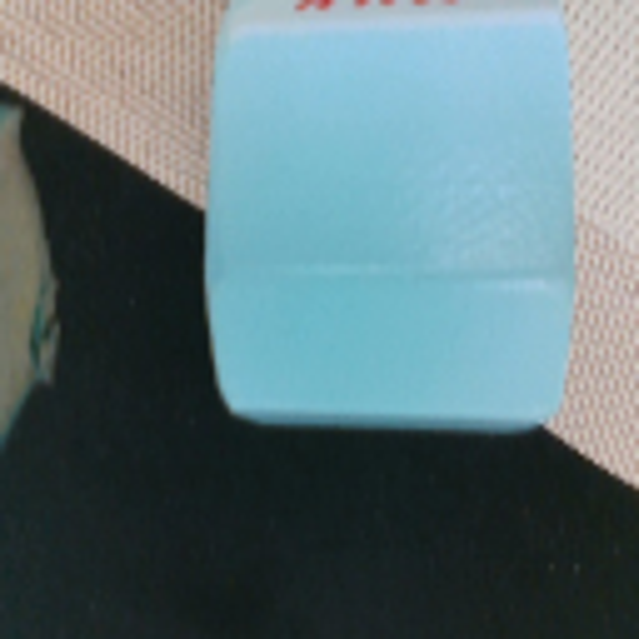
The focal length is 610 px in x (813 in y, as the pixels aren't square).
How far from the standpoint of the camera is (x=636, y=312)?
0.13 meters
